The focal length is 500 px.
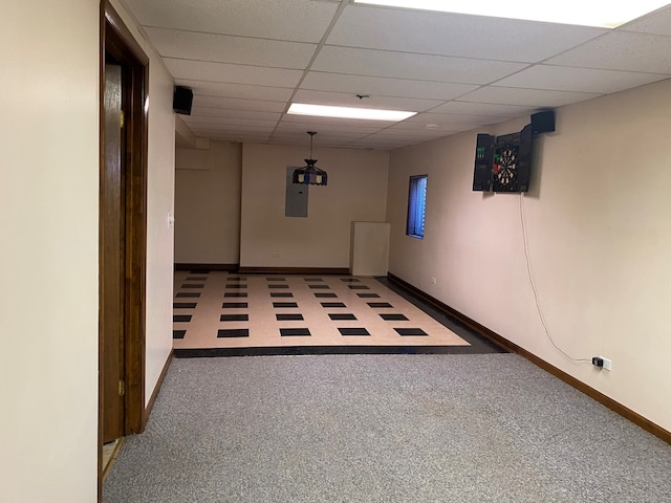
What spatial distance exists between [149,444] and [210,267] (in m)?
6.63

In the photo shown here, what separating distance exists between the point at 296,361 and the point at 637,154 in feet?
10.1

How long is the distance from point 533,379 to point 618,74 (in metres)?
2.39

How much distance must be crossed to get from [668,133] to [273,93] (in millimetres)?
2901

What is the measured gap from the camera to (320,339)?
511 centimetres

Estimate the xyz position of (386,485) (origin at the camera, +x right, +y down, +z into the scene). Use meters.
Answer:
(0.26, 1.19, 2.55)

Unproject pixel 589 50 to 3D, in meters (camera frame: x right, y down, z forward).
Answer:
(1.37, -1.08, 2.71)

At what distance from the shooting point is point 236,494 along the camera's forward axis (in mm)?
2432

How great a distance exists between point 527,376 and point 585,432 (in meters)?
0.99

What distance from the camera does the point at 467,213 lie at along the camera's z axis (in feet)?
19.8

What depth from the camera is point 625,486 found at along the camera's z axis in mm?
2645

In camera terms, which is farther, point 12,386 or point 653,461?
point 653,461

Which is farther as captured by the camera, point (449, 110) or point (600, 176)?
point (449, 110)

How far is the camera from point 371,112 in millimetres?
5156

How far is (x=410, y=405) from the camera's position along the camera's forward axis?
3.56 m

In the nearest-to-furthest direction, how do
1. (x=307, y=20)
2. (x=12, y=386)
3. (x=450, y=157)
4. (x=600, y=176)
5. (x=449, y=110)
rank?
(x=12, y=386) → (x=307, y=20) → (x=600, y=176) → (x=449, y=110) → (x=450, y=157)

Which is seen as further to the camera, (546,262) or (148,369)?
(546,262)

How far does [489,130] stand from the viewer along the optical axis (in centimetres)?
559

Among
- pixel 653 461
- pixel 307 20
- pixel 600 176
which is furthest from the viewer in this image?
pixel 600 176

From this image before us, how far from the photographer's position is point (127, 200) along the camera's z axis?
9.25 ft

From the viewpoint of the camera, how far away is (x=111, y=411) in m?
2.91

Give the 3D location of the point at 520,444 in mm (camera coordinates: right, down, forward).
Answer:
(1113, 1163, 3027)

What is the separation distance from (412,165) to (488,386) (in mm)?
4749
